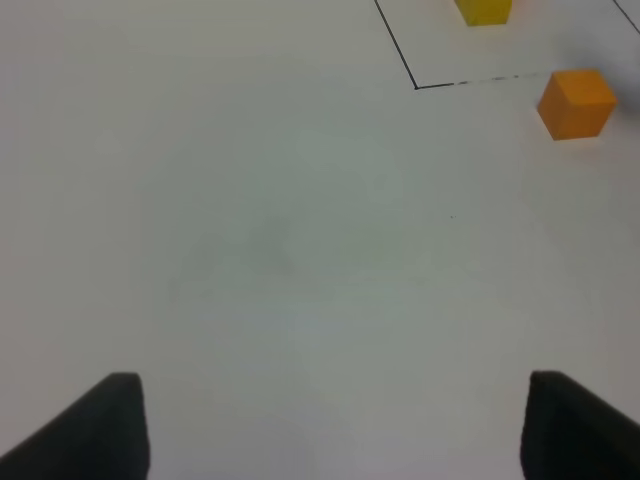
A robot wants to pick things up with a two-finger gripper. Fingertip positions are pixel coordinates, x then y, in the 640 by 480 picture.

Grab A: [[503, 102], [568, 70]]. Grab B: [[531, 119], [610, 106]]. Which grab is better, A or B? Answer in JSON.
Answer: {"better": "B", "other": "slips"}

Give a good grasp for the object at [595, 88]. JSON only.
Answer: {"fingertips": [[526, 87], [620, 144]]}

